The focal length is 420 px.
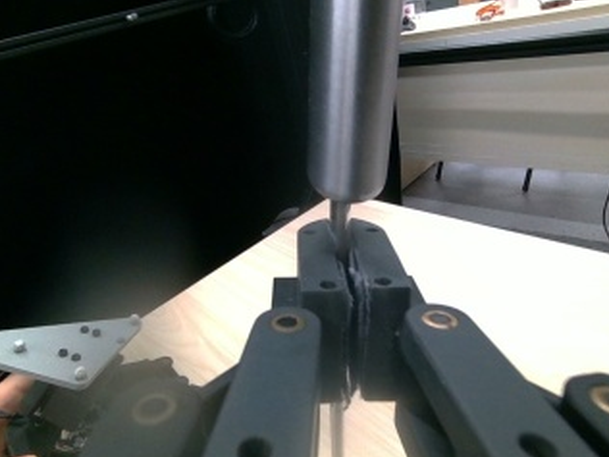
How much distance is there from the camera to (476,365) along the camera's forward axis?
0.199 feet

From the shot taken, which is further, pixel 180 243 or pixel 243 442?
pixel 180 243

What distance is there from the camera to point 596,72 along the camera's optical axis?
1183 mm

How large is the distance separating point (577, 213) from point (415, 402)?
5.750 ft

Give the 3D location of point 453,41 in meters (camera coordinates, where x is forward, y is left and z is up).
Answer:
(1.165, -0.415, 0.520)

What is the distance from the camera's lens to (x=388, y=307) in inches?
3.14

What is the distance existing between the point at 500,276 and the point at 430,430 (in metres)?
0.410

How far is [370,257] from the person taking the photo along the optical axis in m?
0.090

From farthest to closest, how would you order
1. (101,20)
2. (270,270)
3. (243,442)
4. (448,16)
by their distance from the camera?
1. (448,16)
2. (101,20)
3. (270,270)
4. (243,442)

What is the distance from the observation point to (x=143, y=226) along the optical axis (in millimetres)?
1341

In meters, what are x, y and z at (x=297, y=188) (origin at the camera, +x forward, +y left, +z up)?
(1.792, 0.029, 0.173)

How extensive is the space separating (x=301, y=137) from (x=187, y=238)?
590 mm

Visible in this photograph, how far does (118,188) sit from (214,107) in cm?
43.4

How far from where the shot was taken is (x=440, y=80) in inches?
60.23

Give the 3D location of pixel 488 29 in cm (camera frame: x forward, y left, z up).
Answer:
(130.3, -57.2, 61.7)

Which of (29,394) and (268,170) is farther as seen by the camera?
(268,170)

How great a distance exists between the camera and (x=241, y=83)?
1.515 m

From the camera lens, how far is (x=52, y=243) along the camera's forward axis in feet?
3.799

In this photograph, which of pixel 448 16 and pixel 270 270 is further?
pixel 448 16

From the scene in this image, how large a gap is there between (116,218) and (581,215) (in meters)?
1.588

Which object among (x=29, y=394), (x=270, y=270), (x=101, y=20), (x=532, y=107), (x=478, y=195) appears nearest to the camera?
(x=29, y=394)

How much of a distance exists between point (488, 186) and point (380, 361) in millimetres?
1974

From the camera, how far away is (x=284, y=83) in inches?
61.49
